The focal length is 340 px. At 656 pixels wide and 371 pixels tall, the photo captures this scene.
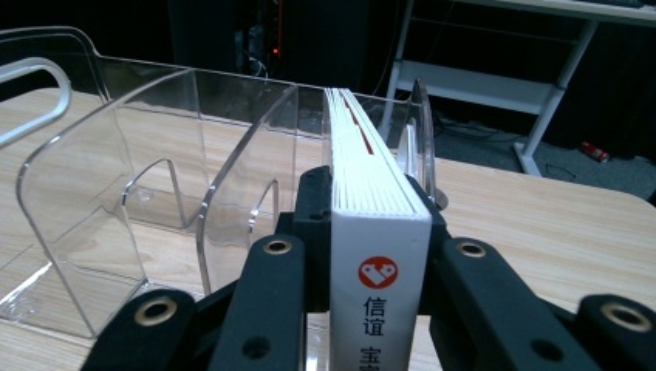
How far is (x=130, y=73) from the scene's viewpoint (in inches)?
9.89

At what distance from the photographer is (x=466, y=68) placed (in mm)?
1584

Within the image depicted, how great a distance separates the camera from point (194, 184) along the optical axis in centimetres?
26.7

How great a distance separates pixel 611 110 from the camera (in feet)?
5.686

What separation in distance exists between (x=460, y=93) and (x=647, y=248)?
1.412 m

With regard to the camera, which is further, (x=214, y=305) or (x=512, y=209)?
(x=512, y=209)

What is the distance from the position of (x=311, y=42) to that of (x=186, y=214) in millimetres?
1455

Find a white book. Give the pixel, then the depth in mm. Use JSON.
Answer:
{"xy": [378, 224], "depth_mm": 69}

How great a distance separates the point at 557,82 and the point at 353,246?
1798mm

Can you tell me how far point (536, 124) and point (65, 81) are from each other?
1.826 meters

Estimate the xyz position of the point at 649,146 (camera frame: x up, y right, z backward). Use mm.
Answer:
(208, 1710, -1778)

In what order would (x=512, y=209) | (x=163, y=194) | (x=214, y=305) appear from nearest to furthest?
(x=214, y=305) → (x=163, y=194) → (x=512, y=209)

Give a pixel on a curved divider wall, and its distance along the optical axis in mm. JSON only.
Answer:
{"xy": [232, 178], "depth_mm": 146}

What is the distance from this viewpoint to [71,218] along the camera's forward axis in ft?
0.532

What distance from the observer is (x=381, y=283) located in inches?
2.85

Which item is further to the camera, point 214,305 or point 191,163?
point 191,163

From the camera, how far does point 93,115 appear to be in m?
0.163

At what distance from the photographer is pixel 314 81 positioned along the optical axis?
65.25 inches

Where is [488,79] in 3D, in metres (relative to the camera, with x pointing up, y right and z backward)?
(0.486, 0.739, -1.539)
